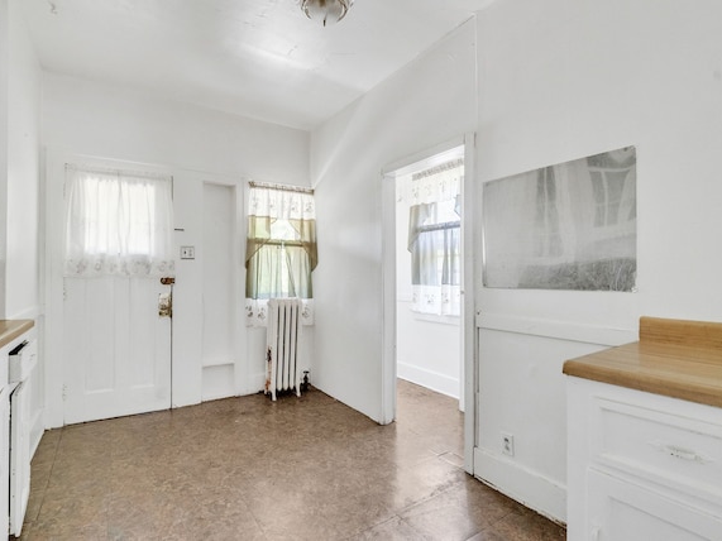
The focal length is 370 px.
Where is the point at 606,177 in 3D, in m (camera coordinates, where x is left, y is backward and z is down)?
(-1.08, -1.69, -0.41)

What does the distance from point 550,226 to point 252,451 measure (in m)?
2.31

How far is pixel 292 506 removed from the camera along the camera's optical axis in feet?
6.28

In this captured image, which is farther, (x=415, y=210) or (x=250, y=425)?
(x=415, y=210)

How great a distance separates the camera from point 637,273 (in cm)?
158

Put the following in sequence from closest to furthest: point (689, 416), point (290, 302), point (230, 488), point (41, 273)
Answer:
point (689, 416), point (230, 488), point (41, 273), point (290, 302)

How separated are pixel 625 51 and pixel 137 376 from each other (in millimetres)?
3880

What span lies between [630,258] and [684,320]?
30 centimetres

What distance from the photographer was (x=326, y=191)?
12.4 feet

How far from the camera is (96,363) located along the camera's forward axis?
9.73 ft

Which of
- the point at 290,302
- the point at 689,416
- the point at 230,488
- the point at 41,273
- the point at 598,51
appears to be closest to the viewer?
the point at 689,416

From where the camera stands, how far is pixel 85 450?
8.06 feet

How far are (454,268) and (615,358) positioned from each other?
100 inches

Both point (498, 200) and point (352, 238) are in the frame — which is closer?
point (498, 200)

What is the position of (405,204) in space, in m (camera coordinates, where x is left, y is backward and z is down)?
(-0.52, -4.44, -0.79)

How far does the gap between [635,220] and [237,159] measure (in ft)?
10.7

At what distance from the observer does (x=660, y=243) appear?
1.52 meters

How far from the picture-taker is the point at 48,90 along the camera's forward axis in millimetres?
2799

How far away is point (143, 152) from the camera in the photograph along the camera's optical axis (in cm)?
316

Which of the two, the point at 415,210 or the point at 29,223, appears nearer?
the point at 29,223

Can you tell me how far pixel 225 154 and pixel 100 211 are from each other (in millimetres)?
1207

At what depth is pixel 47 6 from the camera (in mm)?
2107

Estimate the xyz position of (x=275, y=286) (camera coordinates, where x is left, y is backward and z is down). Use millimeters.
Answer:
(883, -3732, 161)
